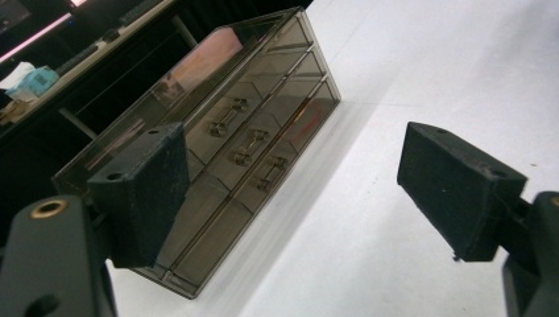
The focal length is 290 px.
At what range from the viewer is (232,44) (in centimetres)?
32.2

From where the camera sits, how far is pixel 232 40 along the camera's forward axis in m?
0.32

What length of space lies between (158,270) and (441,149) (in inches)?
7.54

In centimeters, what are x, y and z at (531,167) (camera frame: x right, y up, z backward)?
(15.4, -0.5, -17.2)

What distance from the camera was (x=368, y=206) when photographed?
20.5 centimetres

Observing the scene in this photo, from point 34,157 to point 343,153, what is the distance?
1451 mm

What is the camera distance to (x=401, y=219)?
0.616ft

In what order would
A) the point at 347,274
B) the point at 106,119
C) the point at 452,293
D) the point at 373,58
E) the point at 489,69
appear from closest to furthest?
the point at 452,293
the point at 347,274
the point at 489,69
the point at 373,58
the point at 106,119

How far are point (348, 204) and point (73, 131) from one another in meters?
1.48

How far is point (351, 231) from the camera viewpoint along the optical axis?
198 millimetres

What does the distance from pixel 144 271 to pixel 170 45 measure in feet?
5.45

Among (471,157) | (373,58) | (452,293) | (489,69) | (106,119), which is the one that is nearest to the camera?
(471,157)

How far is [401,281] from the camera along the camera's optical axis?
164 millimetres

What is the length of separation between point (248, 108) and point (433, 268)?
162mm

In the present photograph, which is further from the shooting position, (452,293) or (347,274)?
(347,274)

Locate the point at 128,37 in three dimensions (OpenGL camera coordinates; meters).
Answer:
(-0.572, 0.460, -1.083)

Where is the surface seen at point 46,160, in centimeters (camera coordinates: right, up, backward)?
(-101.1, -1.0, -123.6)

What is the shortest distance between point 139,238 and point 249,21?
0.857 feet

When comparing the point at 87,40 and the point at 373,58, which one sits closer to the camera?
the point at 373,58

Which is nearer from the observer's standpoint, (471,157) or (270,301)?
(471,157)

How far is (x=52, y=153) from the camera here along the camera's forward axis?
4.096 feet

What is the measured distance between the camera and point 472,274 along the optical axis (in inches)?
5.94

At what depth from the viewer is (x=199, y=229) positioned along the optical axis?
0.706 feet
